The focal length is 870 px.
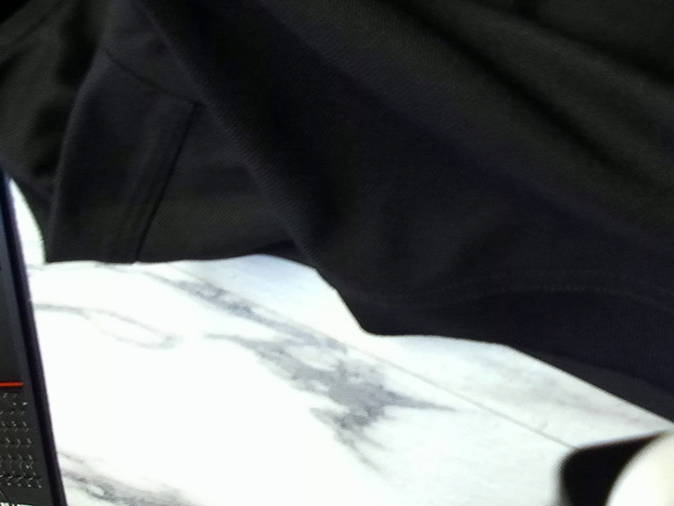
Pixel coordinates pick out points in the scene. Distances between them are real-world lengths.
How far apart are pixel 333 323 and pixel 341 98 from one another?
4.40 inches

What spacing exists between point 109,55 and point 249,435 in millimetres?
177

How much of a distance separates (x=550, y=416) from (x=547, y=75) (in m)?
0.13

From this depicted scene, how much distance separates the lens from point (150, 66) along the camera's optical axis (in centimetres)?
24.4

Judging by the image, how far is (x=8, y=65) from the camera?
0.886 ft

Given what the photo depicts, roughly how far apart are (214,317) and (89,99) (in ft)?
0.37

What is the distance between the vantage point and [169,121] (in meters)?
0.25

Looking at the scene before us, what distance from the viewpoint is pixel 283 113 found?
217 millimetres

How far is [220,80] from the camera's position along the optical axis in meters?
0.21

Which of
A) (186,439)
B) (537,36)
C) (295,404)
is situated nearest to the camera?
(537,36)

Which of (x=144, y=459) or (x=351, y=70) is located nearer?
(x=351, y=70)

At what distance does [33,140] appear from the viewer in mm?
268

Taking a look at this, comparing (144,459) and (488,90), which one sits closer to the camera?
(488,90)

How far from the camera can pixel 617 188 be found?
183 millimetres

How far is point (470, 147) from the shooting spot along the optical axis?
0.19m

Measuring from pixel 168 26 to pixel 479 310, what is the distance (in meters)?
0.11

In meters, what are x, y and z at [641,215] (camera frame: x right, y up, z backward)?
(0.066, 0.008, -0.182)

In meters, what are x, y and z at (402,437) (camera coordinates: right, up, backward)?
(0.024, -0.066, -0.317)

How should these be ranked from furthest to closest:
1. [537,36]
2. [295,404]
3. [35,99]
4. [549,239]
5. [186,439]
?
1. [186,439]
2. [295,404]
3. [35,99]
4. [549,239]
5. [537,36]

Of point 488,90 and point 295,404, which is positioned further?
point 295,404

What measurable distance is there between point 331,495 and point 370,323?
0.12 metres

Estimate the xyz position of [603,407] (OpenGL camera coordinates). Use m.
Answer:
(0.081, -0.047, -0.258)

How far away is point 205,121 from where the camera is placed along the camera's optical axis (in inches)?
9.79
